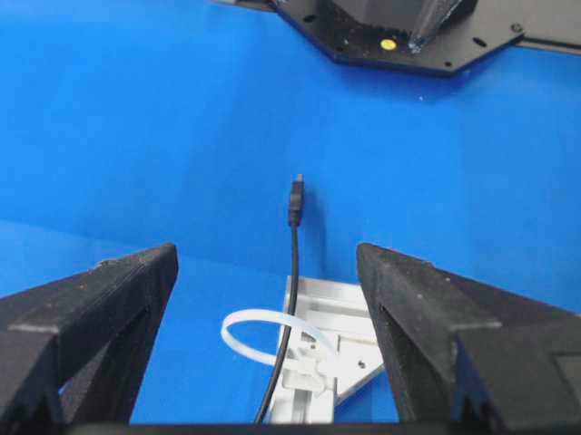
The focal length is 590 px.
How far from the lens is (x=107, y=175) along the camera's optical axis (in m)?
0.341

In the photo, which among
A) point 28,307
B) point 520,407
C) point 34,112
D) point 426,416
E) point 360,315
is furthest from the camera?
point 34,112

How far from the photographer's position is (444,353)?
88 mm

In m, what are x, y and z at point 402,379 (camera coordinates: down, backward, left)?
(0.032, -0.123, -0.024)

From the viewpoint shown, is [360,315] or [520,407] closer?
[520,407]

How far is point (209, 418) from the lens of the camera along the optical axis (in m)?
0.277

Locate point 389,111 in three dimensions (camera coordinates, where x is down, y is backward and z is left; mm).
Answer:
(-72, -372, -65)

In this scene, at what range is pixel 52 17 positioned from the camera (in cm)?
41.3

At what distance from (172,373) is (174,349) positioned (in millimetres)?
12

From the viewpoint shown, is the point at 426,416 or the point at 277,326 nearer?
the point at 426,416

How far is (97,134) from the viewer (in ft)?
1.173

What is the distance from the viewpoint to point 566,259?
320 millimetres

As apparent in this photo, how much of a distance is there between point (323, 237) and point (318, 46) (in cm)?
15.2

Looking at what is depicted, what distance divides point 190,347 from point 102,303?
20.0 centimetres

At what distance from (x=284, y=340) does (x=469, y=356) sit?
17.7 cm

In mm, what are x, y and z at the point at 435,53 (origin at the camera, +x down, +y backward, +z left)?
(-115, -395, -100)

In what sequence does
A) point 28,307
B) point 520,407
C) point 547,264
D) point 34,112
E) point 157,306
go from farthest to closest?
point 34,112, point 547,264, point 157,306, point 28,307, point 520,407

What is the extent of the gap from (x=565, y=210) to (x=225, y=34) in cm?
24.8

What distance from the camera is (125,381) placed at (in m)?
0.124

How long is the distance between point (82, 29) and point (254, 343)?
10.13 inches

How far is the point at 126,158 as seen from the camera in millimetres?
348

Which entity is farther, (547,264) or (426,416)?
(547,264)

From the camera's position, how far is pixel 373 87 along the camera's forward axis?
15.15 inches
